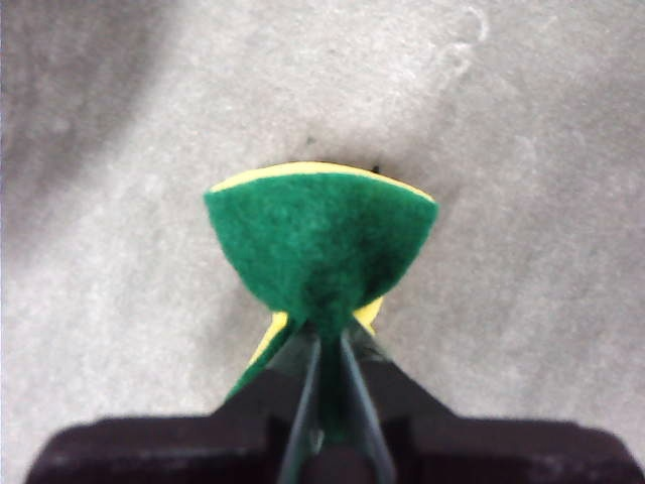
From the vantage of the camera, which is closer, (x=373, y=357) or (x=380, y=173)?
(x=373, y=357)

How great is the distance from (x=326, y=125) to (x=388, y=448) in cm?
10.8

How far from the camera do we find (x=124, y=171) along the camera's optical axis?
0.507ft

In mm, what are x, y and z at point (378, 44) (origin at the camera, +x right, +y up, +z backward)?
(16, 64, -150)

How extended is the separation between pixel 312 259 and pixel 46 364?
10.5cm

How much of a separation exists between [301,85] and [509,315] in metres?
0.102

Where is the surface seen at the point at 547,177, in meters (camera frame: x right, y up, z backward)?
(0.070, 0.020, -0.147)

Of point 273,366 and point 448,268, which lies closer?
point 273,366

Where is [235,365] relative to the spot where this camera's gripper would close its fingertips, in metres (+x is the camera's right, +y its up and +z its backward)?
(-0.032, -0.016, -0.019)

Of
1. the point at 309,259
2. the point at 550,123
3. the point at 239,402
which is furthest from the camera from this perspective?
the point at 550,123

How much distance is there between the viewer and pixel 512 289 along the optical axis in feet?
0.486

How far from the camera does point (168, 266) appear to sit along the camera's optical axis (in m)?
0.154

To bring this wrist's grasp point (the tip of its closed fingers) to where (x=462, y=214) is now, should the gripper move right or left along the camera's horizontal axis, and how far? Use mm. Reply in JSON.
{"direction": "right", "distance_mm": 43}

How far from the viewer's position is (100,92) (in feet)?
0.506

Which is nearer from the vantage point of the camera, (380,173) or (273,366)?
(273,366)

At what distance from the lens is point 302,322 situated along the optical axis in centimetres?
12.4

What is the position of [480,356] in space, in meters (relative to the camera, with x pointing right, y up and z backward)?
(0.049, -0.038, -0.149)

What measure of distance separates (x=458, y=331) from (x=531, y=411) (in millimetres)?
35

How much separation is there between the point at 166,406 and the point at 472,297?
0.108 m

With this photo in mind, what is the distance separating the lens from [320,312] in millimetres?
123

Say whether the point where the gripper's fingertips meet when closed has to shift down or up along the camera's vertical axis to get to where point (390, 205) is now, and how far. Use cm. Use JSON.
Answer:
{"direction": "up", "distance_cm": 3.6}

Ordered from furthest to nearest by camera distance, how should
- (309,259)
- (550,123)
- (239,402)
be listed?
(550,123), (309,259), (239,402)

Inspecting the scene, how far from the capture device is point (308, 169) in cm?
13.7

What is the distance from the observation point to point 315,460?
0.208 ft

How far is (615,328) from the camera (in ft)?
0.481

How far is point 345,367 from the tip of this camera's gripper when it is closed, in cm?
3.1

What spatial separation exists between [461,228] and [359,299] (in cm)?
4.6
